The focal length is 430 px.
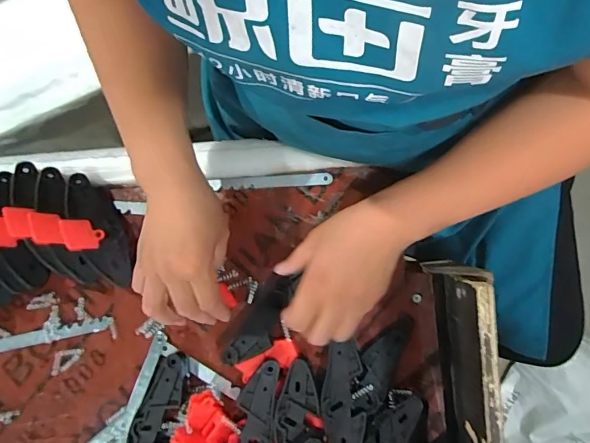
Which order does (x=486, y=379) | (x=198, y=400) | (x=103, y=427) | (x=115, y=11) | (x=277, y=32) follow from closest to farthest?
(x=277, y=32) → (x=486, y=379) → (x=115, y=11) → (x=198, y=400) → (x=103, y=427)

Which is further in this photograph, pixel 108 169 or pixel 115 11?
pixel 108 169

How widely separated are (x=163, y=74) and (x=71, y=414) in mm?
359

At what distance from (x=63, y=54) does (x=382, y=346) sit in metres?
0.759

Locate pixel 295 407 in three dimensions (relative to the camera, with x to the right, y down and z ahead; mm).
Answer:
(6, 174, 433)

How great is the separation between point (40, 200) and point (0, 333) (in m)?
0.149

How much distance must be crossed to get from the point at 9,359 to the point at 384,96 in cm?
49.3

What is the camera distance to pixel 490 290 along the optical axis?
282mm

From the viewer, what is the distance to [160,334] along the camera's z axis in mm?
485

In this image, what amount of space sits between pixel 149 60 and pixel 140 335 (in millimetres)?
277

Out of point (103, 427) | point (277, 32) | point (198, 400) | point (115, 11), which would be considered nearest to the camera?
point (277, 32)

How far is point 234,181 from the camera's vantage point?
1.583ft

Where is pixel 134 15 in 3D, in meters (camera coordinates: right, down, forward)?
(-0.128, -0.171, 0.363)

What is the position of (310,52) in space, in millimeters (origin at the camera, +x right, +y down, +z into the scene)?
(9, -91, 221)

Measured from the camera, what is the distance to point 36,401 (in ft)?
1.679

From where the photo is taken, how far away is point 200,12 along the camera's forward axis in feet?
0.735

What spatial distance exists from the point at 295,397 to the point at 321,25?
347 millimetres

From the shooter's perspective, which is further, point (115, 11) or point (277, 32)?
point (115, 11)

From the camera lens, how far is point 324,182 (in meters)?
0.461

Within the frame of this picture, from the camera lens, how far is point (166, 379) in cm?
47.2

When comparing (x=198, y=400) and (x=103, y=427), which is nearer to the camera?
(x=198, y=400)

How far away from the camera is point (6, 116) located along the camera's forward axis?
82.6cm

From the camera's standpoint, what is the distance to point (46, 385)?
1.668ft
